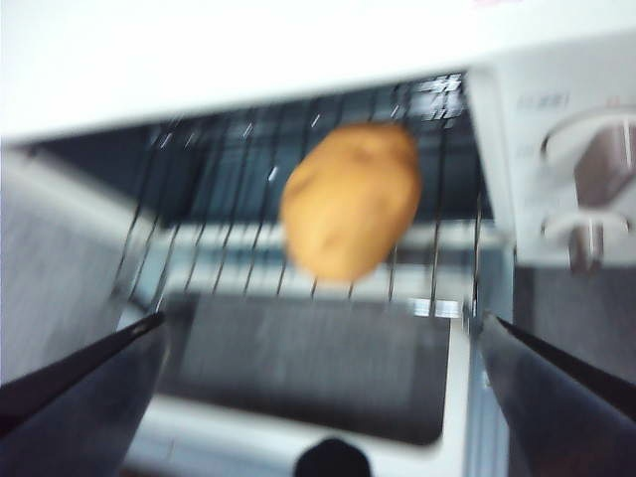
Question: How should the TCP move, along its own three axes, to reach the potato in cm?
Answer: right: 1.1, up: 1.7, forward: 7.2

